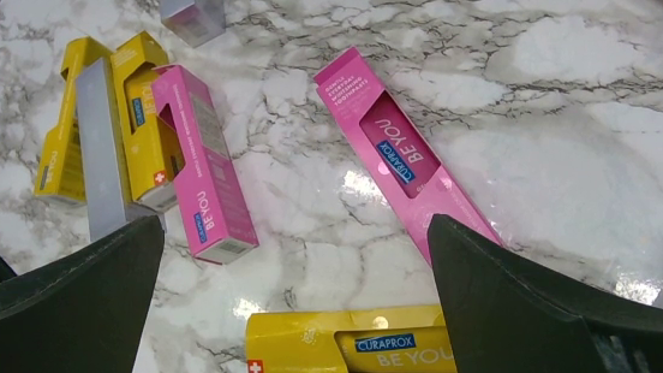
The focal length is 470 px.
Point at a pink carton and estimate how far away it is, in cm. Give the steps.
Pixel: (419, 188)
Edges: (376, 182), (426, 144)
Span in pixels = sqrt((426 - 376)^2 + (182 - 144)^2) = 63 px
Physical span ≈ 3.8 cm
Distance = focal length * physical span / span in pixels = 470 * 3.8 / 63 = 28.3 cm
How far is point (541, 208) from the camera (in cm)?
25.8
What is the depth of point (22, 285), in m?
0.091
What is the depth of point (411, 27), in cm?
33.3
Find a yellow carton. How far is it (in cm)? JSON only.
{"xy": [153, 148], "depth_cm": 36.3}
